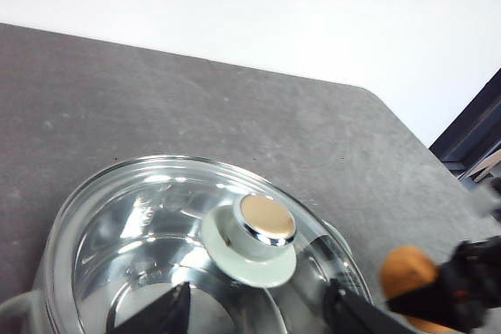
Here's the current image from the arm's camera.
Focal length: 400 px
TCP to the pot handle along tool axis - 80 millimetres
the lid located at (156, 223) offset from the jaw tips along pointing direction - 206 millimetres
left or right from the gripper to the lid - left
the pot handle left-right offset from the jaws - 136 millimetres left
required vertical TCP shift to the pot handle, wrist frame - 58 millimetres down
